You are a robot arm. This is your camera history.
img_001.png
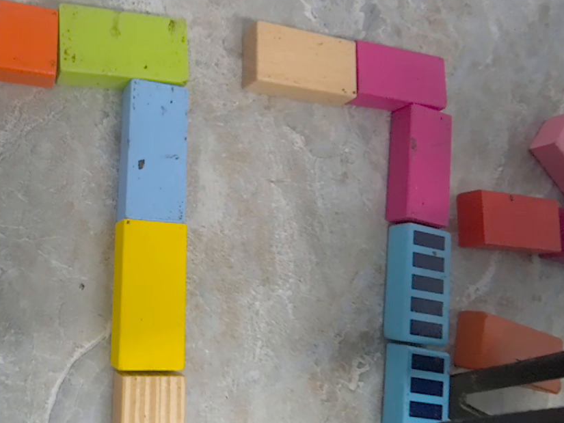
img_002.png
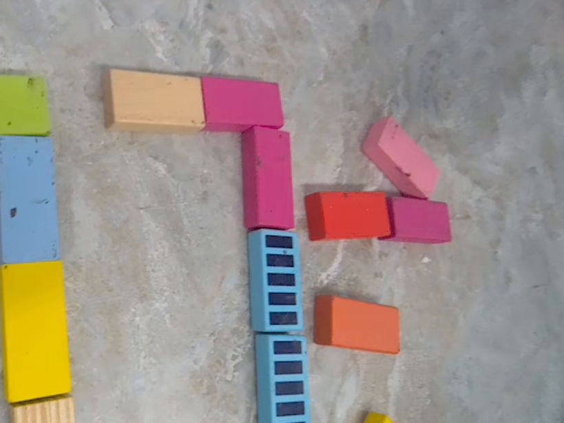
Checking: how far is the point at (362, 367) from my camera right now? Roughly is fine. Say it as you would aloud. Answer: thirty-five centimetres
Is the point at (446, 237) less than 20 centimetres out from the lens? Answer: no
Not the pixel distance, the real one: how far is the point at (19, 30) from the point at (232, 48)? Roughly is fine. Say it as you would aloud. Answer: fourteen centimetres
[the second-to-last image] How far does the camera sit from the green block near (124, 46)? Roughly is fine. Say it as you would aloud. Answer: twenty centimetres
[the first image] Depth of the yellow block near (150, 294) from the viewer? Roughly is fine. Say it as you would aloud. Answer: nineteen centimetres
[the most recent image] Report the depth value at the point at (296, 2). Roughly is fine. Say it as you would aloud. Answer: thirty-seven centimetres
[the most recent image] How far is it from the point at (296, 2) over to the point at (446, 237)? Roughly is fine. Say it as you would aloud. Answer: twenty centimetres
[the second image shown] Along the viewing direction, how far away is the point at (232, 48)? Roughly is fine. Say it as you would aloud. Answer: thirty-two centimetres
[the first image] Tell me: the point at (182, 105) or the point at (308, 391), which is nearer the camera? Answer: the point at (182, 105)
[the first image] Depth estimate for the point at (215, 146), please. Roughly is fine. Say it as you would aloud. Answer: twenty-three centimetres
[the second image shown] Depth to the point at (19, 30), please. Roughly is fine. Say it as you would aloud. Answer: twenty-two centimetres
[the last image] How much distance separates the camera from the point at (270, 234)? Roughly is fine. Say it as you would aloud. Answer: thirty centimetres
